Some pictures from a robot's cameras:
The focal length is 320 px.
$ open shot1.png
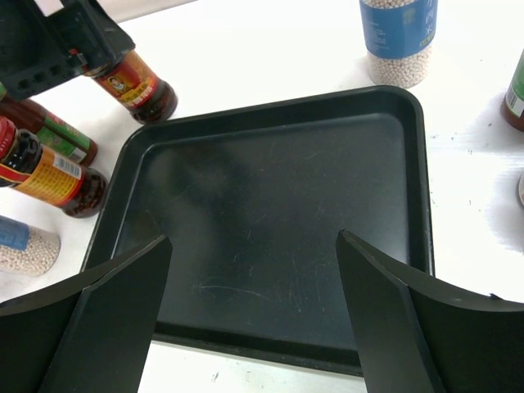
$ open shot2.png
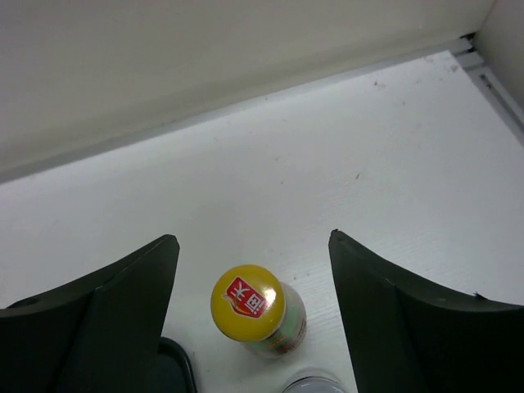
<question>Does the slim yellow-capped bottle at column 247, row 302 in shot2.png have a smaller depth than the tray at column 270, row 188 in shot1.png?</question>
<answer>Yes.</answer>
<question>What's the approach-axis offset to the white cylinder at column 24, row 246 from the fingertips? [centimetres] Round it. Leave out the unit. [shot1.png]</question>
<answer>12</answer>
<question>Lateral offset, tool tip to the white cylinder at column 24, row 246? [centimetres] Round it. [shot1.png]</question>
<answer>28 to the left</answer>
